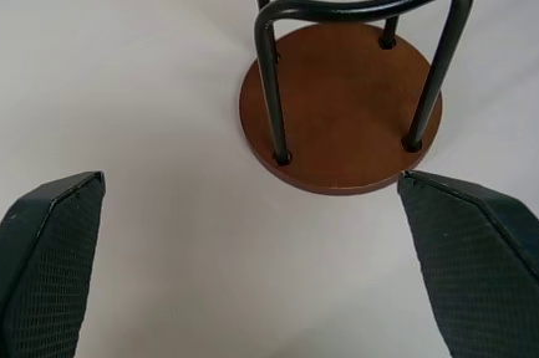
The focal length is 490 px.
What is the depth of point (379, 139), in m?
0.242
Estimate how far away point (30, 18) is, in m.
0.344
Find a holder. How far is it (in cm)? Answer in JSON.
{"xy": [346, 81], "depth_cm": 26.1}
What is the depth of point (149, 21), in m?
0.320
